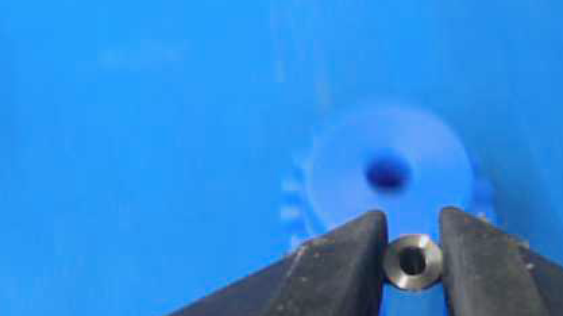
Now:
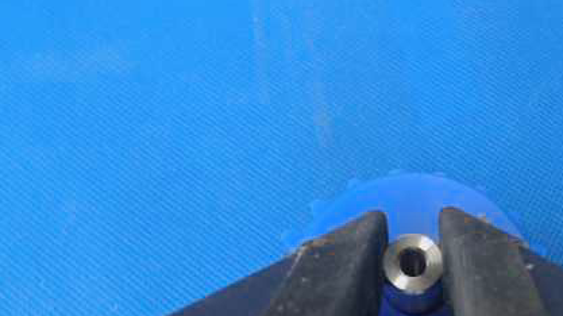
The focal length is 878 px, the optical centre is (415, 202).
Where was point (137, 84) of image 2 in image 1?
[186, 72]
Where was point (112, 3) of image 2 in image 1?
[166, 17]
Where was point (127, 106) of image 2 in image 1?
[180, 87]
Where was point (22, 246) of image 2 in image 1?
[107, 184]
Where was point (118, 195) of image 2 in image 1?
[175, 148]
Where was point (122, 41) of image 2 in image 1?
[174, 43]
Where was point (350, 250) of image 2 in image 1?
on the gripper
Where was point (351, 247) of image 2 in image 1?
on the gripper
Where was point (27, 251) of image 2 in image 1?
[111, 188]
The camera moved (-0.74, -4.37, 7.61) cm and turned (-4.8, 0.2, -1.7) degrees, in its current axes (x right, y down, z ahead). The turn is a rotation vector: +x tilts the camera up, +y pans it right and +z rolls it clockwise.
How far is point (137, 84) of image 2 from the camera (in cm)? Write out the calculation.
Match in image 1: (186, 72)
Lens distortion: small
Corrected for the turn = (186, 72) rotated by (4.8, -0.2, 1.7) degrees = (184, -11)
Shift in y = -11 − 84 = -95 px
Pixels from centre = -11 − 202 = -213 px
Depth = (focal length × move down − pixels from centre × move ahead) ÷ shift = (878 × (-4.37) − (-213) × 7.61) ÷ (-95) = (-3836.86 − (-1620.93)) ÷ (-95) = -2215.93 ÷ (-95) = 23.3 cm
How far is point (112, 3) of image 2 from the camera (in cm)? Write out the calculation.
Match in image 1: (166, 17)
Lens distortion: small
Corrected for the turn = (166, 17) rotated by (4.8, -0.2, 1.7) degrees = (164, -69)
Shift in y = -69 − 3 = -72 px
Pixels from centre = -69 − 202 = -271 px
Depth = (focal length × move down − pixels from centre × move ahead) ÷ shift = (878 × (-4.37) − (-271) × 7.61) ÷ (-72) = (-3836.86 − (-2062.31)) ÷ (-72) = -1774.55 ÷ (-72) = 24.6 cm
